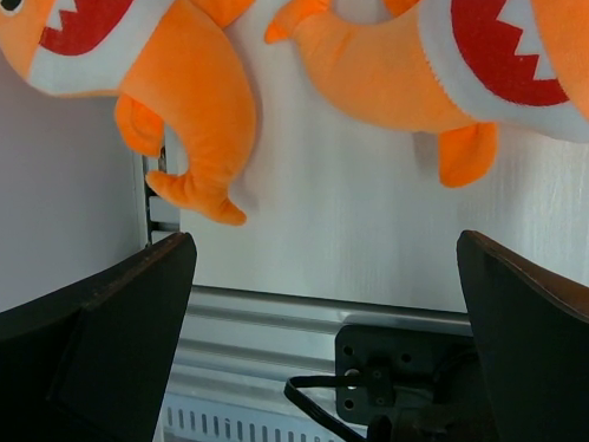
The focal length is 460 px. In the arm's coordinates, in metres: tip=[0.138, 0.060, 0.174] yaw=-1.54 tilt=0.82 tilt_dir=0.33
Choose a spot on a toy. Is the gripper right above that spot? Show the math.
Toy: pixel (91, 17)
Spot straight below the gripper: (401, 189)
Offset right in the picture ≈ -0.163 m
Offset up in the picture ≈ 0.103 m
Picture right, in the arm's axes = (cos(yaw), sin(yaw)) = (cos(-1.54), sin(-1.54)) = (0.031, -1.000)
Picture up, in the arm's axes = (-sin(yaw), cos(yaw)) = (1.000, 0.031)
Move = offset right × picture right + offset up × picture up = -0.163 × (0.031, -1.000) + 0.103 × (1.000, 0.031) = (0.098, 0.166) m
Goal = tip + move = (0.138, 0.060) + (0.098, 0.166) = (0.236, 0.226) m
Distance to move = √(0.098² + 0.166²) = 0.193 m
Lined up (within 0.02 m)? 0.193 ≥ 0.02, so no
